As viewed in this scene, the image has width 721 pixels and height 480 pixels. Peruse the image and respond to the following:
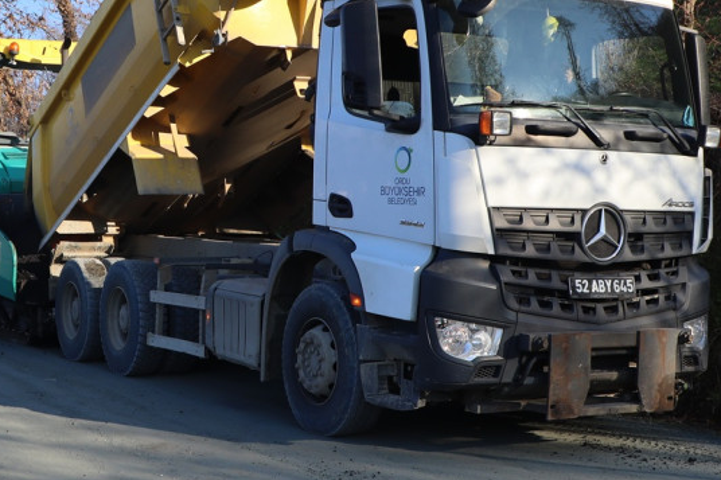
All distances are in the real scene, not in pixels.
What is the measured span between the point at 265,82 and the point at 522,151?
2780 millimetres

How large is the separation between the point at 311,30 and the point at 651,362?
328cm

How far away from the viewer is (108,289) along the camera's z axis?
1037 cm

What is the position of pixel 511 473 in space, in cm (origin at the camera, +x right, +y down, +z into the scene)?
(85, 135, 675)

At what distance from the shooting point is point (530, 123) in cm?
666

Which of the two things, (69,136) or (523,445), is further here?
(69,136)

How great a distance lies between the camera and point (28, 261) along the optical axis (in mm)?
11419

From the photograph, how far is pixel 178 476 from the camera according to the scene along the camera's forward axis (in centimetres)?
645

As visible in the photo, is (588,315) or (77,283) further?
(77,283)

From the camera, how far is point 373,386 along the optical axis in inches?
276

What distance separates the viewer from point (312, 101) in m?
8.43

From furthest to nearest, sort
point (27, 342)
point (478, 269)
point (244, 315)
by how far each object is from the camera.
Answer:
point (27, 342), point (244, 315), point (478, 269)

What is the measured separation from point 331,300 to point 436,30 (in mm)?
1830

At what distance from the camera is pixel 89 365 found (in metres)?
10.8

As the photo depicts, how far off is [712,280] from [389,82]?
3592 mm

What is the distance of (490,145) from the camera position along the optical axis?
658 centimetres

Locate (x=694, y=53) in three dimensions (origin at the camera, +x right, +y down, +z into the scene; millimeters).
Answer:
(2092, -1194, 7532)

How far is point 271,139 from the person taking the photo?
9520 millimetres

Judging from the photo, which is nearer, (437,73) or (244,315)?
(437,73)

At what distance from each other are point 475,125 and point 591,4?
1324 mm

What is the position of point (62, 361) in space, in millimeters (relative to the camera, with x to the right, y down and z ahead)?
(-2995, 1227, 11050)

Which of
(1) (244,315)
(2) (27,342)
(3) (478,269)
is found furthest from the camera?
(2) (27,342)

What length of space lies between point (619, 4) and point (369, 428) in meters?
3.12
